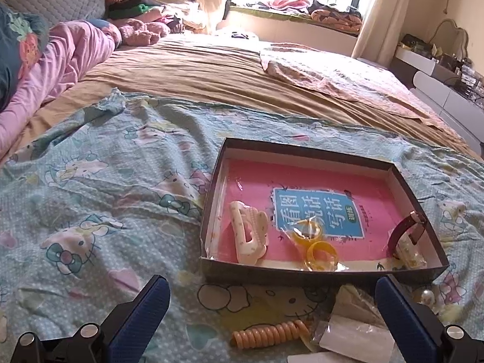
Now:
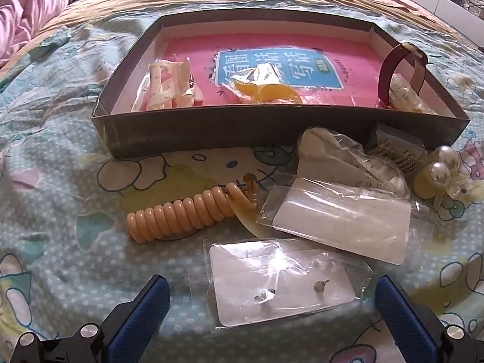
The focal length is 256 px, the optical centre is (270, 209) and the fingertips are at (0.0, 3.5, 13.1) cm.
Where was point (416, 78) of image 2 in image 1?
[417, 231]
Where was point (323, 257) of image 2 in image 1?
out of view
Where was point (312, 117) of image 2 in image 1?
[346, 278]
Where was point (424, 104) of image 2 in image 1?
[419, 254]
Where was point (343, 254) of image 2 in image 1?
[356, 362]
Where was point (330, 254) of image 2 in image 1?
[349, 361]
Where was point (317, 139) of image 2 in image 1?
[347, 292]
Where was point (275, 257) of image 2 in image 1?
out of view
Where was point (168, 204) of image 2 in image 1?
[260, 328]
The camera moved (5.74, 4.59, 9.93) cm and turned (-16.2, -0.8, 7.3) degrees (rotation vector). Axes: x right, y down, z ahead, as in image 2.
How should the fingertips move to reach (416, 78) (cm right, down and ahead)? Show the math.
Same point in image 1: (417, 231)
Lens distortion: too large to triangulate
Depth by eye: about 19.2 cm
Right of the camera: about 13.9 cm
Down from the camera: about -12.5 cm
From the fingertips = (right, down, depth) - fingertips = (13.9, -12.5, 19.2) - (0.0, 3.5, 13.1) = (13.9, -16.0, 6.1) cm
Between the fingers? no
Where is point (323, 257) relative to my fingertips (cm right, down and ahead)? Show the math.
Same point in image 1: out of view, so can't triangulate
Depth by eye: about 11.9 cm
Right of the camera = (x - centre x) * depth / focal length = (323 - 270) * 11.9 / 256 = 2.5 cm
Down from the camera = (y - centre y) * depth / focal length = (257 - 209) * 11.9 / 256 = 2.2 cm
From the fingertips = (right, down, depth) - fingertips = (2.5, 2.2, 11.9) - (0.0, 3.5, 13.1) = (2.5, -1.3, -1.2) cm
Between the fingers? maybe
